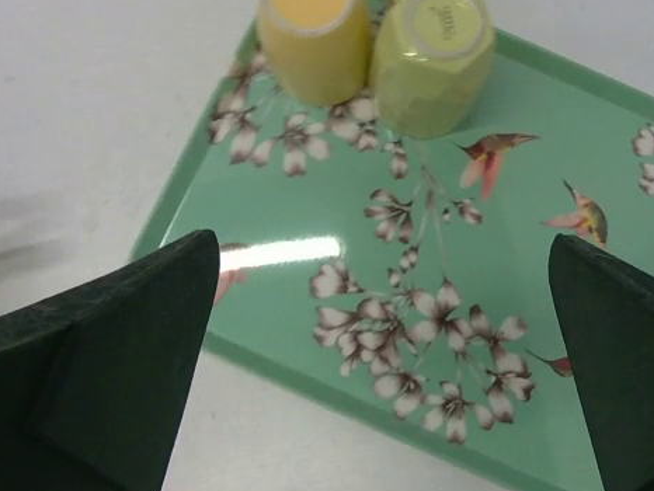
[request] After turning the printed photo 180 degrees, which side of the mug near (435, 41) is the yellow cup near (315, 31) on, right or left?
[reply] right
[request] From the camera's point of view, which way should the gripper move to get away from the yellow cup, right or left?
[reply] right
